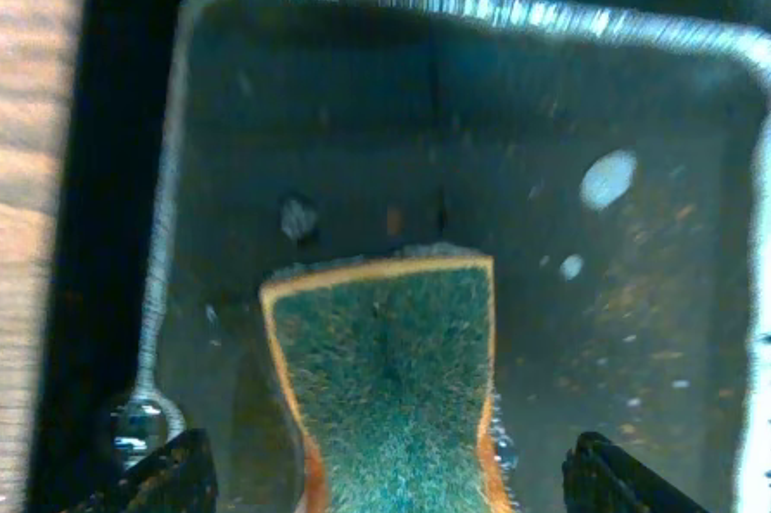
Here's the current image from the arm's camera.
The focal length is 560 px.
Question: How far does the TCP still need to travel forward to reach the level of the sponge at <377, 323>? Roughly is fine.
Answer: About 3 cm

